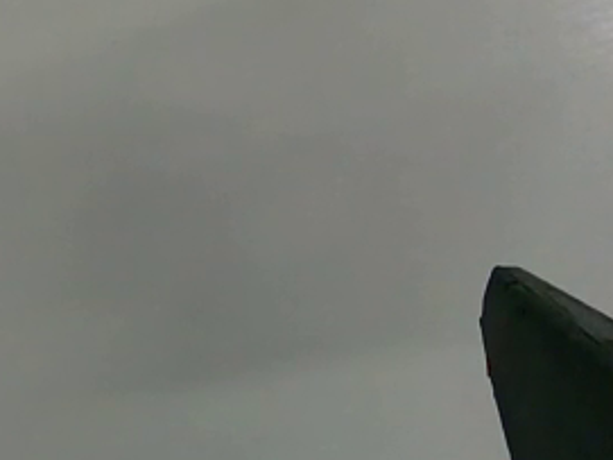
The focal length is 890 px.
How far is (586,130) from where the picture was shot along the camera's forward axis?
0.309m

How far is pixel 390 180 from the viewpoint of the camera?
32.8 centimetres

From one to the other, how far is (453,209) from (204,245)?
9.7 centimetres

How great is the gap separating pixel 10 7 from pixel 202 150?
0.322 feet

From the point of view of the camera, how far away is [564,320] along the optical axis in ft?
0.382

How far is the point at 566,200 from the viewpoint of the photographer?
1.036ft

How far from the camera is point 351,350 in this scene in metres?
0.345

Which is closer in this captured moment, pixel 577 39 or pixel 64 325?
pixel 577 39

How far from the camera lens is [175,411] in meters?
0.368

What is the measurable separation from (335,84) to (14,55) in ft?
0.435

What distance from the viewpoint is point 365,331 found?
343 millimetres

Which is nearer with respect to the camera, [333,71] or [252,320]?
[333,71]

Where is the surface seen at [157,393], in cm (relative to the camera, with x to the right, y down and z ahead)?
(-6.2, 6.7, 36.9)

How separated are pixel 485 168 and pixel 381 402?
0.324ft

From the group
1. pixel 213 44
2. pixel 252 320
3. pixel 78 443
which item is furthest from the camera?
pixel 78 443

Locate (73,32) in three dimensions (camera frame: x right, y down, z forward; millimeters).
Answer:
(-92, -78, 341)

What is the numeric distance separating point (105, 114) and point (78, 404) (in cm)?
12.6

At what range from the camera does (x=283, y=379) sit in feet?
1.163

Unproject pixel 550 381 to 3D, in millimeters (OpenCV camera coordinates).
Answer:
(32, 20, 119)

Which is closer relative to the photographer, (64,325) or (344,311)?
(344,311)

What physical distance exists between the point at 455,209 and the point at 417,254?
22mm

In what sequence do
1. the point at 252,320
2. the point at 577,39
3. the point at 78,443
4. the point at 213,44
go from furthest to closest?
the point at 78,443
the point at 252,320
the point at 213,44
the point at 577,39

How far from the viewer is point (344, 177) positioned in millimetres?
331
